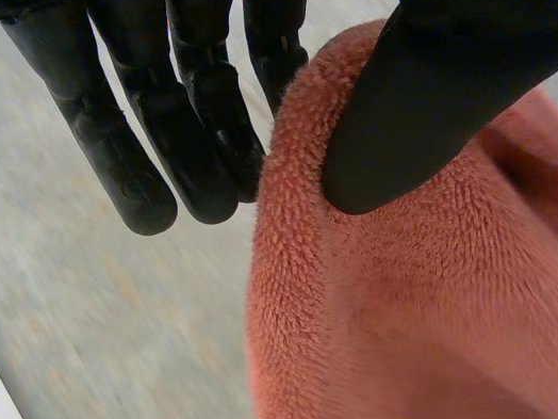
[INFO] the spot at (65, 403) camera range: 58 cm
[INFO] d(the spot at (229, 287), the spot at (227, 294)): 1 cm
[INFO] the spot at (112, 150) z distance from camera: 12 cm
[INFO] the spot at (9, 320) depth estimate: 62 cm
